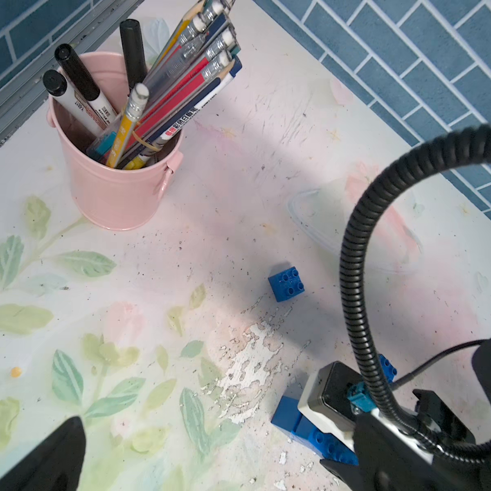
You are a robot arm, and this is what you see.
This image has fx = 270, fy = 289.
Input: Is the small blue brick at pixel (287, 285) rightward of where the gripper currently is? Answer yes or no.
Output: Yes.
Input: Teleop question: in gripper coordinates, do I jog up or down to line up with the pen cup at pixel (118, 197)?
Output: Go up.
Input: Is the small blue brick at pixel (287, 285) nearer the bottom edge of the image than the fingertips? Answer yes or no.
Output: No.
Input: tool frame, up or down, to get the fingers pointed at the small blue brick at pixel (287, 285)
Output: You'd move down.
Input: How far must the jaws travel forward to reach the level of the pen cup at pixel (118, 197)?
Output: Still 6.4 in.
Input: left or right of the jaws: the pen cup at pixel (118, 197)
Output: From what I can see, left.
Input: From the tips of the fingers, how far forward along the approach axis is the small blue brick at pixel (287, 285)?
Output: Roughly 8.9 in ahead of the tips.
